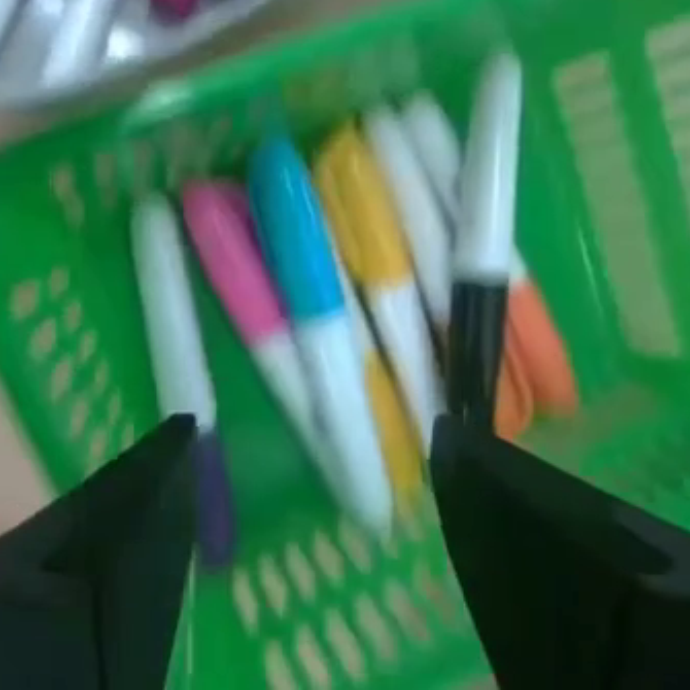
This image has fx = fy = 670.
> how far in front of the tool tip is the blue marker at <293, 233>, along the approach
about 4.5 centimetres
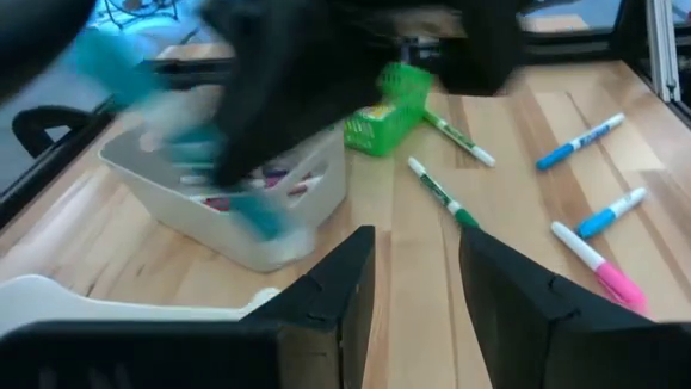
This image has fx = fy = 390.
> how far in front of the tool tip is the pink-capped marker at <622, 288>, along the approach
about 13.2 centimetres
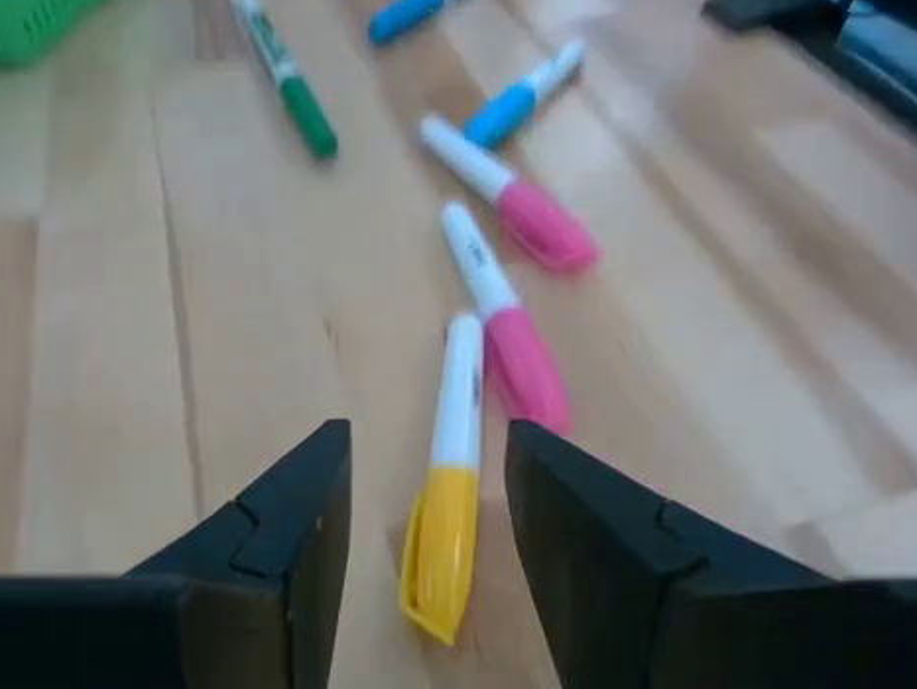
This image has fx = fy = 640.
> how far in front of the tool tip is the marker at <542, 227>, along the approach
about 10.6 centimetres
